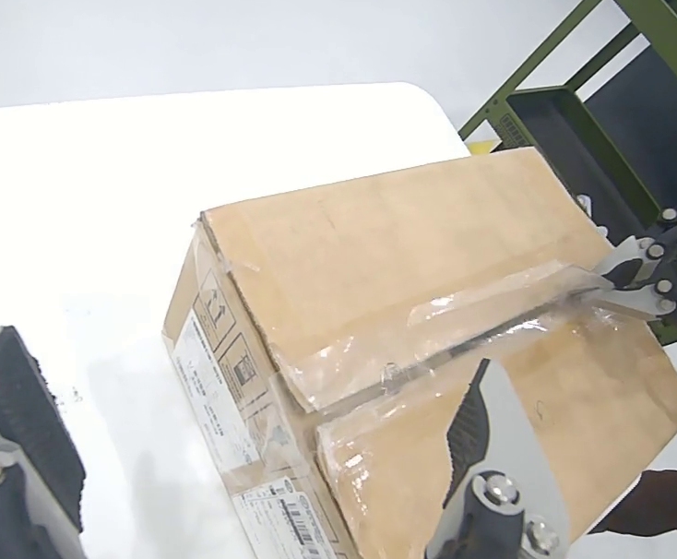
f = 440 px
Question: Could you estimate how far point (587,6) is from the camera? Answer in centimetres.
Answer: ~99 cm.

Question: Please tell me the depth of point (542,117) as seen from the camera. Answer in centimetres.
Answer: ~130 cm.

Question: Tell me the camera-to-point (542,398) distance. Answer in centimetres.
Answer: ~28 cm.

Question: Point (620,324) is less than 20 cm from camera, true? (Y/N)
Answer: N.

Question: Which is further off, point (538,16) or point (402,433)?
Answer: Point (538,16).

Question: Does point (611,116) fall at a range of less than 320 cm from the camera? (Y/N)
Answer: Y.

